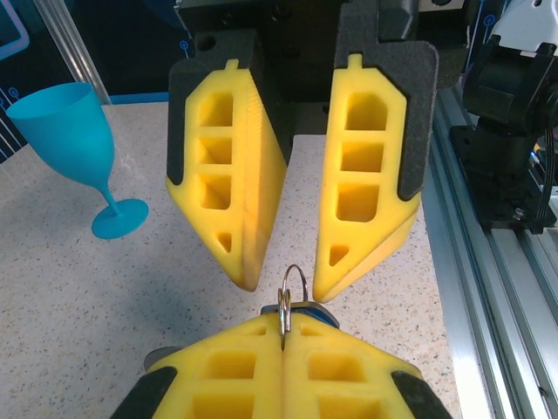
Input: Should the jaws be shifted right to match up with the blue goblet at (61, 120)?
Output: No
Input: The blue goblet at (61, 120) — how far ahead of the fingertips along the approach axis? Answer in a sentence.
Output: Projected onto the approach axis, the distance from the fingertips to the blue goblet at (61, 120) comes to 246 mm.
